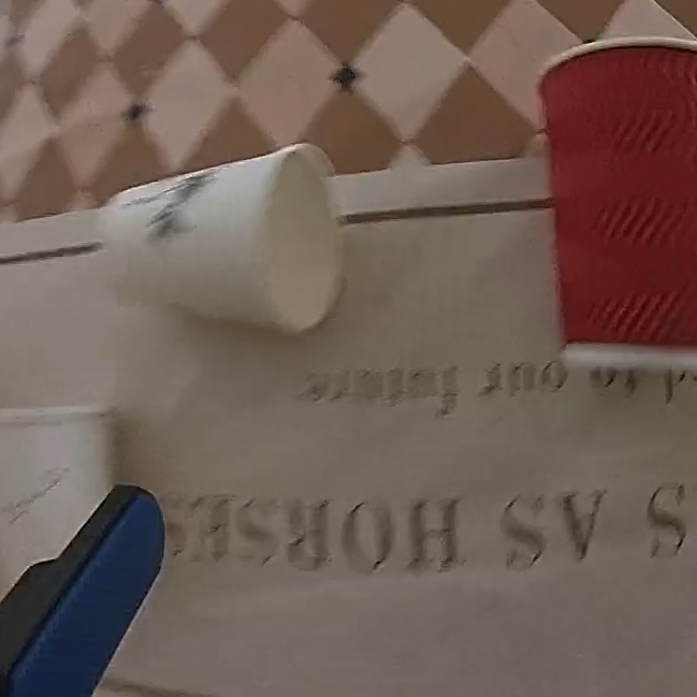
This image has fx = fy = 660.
- If a sideways scanning beam hits the red ribbed paper cup seen at 648,204 after the white paper cup seen at 232,242, is it travelling toward the left or right? Answer in JSON.
- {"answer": "right"}
- Numbering the items starting from the image's left edge, which gets number 1, the white paper cup seen at 232,242 or the red ribbed paper cup seen at 648,204? Answer in JSON.
- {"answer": "the white paper cup"}
